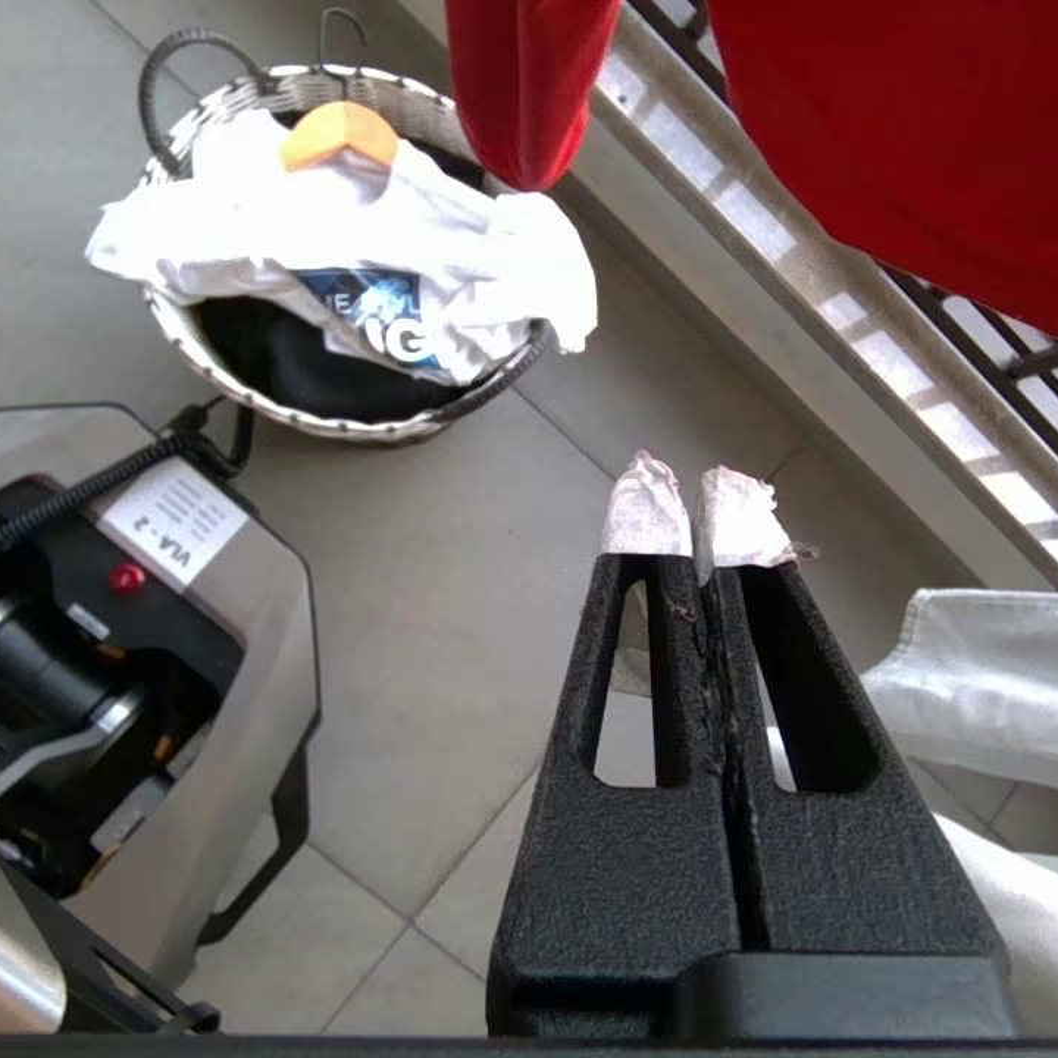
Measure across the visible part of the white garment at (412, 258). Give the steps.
Real span ≈ 40.5 cm
Opposite edges: (166, 184), (595, 313)
Span in pixels = √((595 − 166)² + (313 − 184)²) = 448 px
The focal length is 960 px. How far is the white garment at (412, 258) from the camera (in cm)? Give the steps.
Depth = focal length × real span ÷ span in pixels = 960 × 40.5 ÷ 448 = 86.8 cm
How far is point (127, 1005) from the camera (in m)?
0.304
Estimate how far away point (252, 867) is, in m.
0.989
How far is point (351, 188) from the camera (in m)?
0.882
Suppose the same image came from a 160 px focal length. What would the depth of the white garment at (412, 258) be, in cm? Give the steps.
Depth = focal length × real span ÷ span in pixels = 160 × 40.5 ÷ 448 = 14.5 cm
